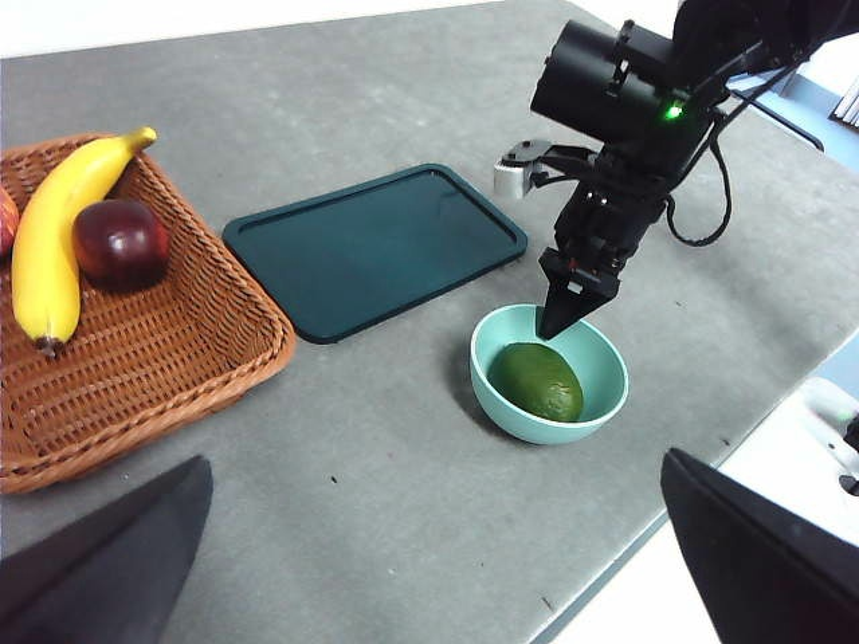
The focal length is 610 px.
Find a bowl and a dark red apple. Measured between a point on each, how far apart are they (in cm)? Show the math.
Bowl: pixel (588, 352), depth ~ 48.6 cm
Dark red apple: pixel (121, 240), depth ~ 44.0 cm
Offset in the image plane ~ 35.7 cm
Depth offset = 48.6 - 44.0 = 4.6 cm
Total distance = sqrt(offset in the image plane**2 + depth offset**2) = sqrt(35.7**2 + 4.6**2) = 36.0 cm
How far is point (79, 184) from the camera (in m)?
0.473
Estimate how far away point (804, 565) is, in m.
0.080
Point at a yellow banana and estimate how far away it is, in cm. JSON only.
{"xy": [46, 289], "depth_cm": 41.7}
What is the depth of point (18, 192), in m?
0.491
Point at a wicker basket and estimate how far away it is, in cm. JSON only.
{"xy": [156, 358], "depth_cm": 44.3}
